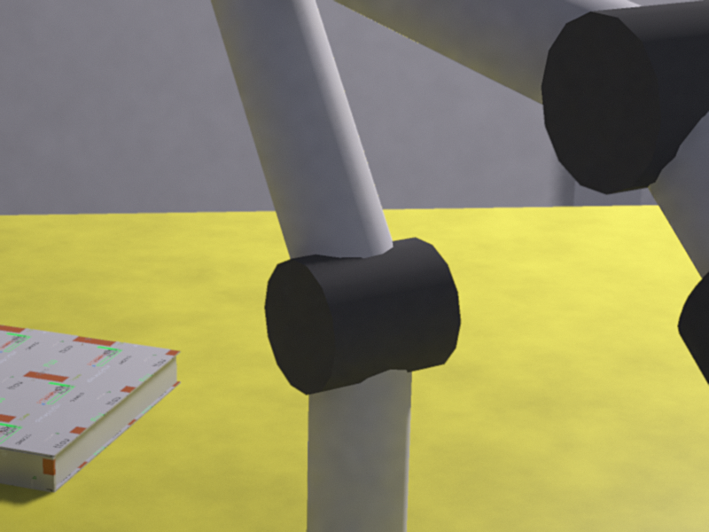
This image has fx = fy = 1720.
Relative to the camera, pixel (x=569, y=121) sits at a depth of 0.55 metres.
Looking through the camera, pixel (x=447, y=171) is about 3.39 metres away.
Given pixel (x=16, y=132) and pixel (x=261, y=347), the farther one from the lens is pixel (x=16, y=132).
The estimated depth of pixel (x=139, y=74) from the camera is 3.40 metres.
